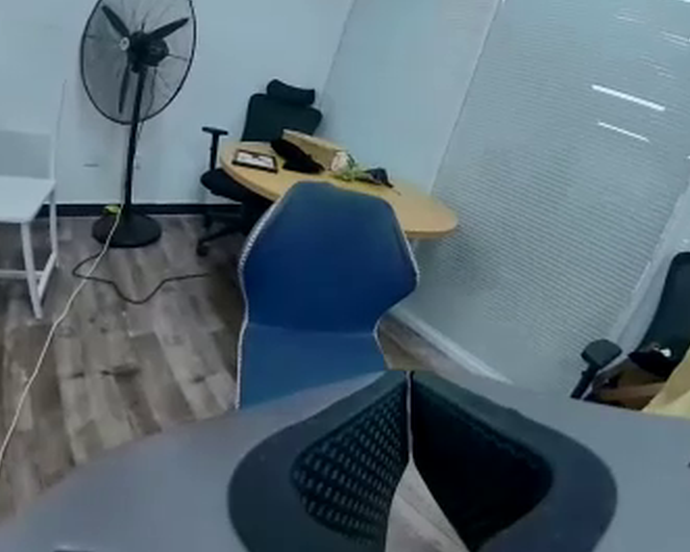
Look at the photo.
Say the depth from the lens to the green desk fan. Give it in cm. no green desk fan in this image
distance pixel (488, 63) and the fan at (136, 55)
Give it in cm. 170.4
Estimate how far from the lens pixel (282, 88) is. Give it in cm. 189.2
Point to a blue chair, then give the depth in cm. (313, 296), 81.7 centimetres
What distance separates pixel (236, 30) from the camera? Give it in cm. 154.0
